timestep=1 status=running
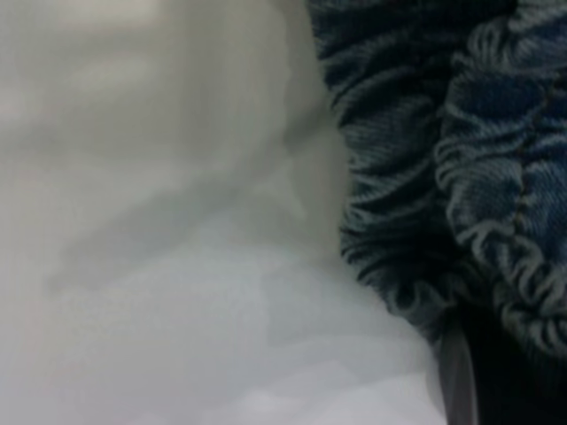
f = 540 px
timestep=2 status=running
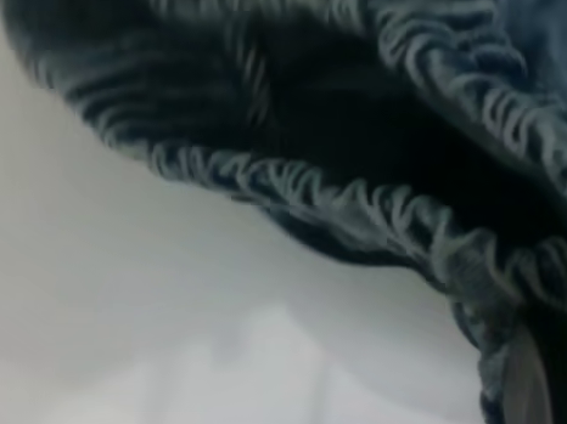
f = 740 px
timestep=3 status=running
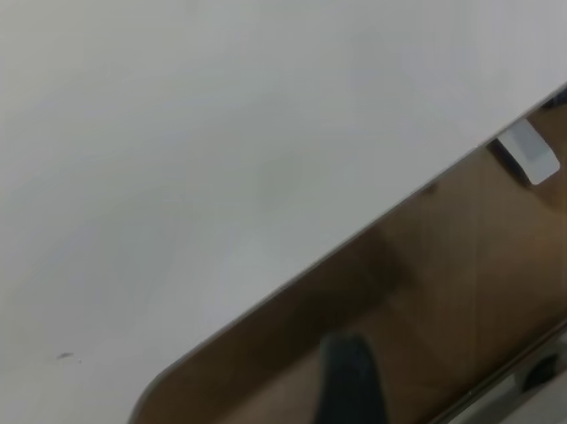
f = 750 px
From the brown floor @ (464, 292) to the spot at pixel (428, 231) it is one hundred twenty-one millimetres.
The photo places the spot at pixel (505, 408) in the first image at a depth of eighty-six millimetres.
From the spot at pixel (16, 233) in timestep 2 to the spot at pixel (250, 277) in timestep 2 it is sixty-five millimetres.
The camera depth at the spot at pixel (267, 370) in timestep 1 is one hundred twenty-four millimetres.
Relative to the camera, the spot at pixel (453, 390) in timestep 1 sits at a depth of one hundred seventeen millimetres.
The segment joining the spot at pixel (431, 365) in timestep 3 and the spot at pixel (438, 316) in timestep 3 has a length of eighty-four millimetres.
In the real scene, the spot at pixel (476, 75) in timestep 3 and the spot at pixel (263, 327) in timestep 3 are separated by eight hundred seventy-one millimetres, point to point.
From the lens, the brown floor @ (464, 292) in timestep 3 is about one thousand two hundred ninety millimetres away.
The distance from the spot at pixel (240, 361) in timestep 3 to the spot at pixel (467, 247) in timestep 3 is four hundred thirty-eight millimetres.
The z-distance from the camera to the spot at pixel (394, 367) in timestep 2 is two hundred thirty-eight millimetres.
